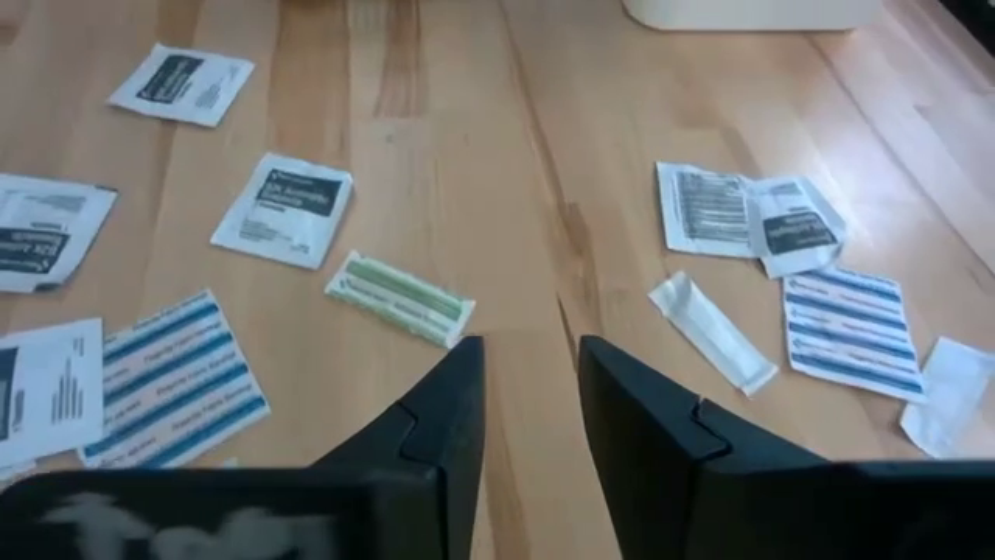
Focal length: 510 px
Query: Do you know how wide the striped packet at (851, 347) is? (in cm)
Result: About 6.0 cm.
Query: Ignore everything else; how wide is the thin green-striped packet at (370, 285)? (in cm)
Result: About 2.2 cm.
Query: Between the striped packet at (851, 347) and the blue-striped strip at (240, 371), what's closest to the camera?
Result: The blue-striped strip.
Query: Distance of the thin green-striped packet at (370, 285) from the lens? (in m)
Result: About 0.219 m.
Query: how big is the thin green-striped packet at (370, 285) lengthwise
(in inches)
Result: About 2.4 in.
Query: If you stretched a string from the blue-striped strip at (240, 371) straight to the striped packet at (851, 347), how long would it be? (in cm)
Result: About 26.0 cm.
